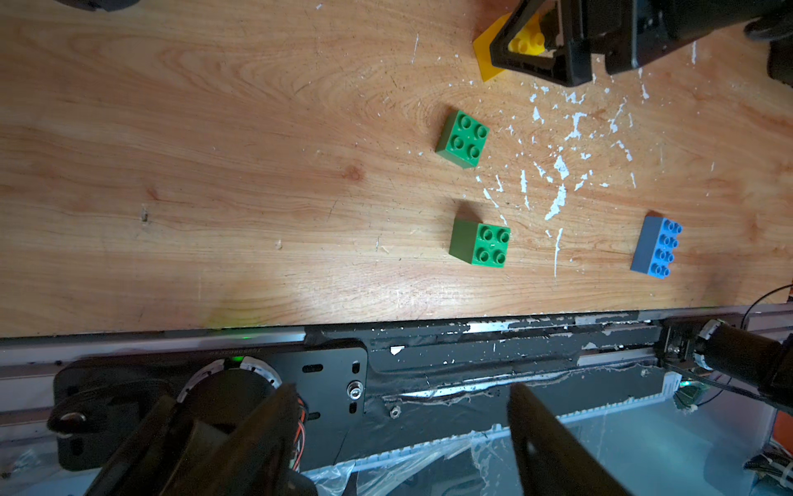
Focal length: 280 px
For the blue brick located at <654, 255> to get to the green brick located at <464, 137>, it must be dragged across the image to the left.
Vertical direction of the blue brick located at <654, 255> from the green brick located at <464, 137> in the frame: down
